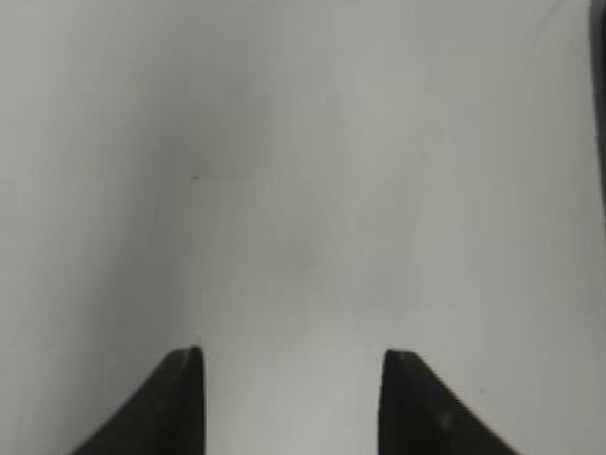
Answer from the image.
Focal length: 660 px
Between the point at 451,444 and the point at 517,393, the nearer to the camera turns out to be the point at 451,444.
Measured from the camera, the point at 432,51 is 27.4 centimetres away.
From where the picture was taken, the point at 443,330 is about 28.0 centimetres away.
The camera is separated from the point at 324,425 by 28.0 centimetres.
Measured from the camera, the point at 554,268 is 28.1 centimetres away.
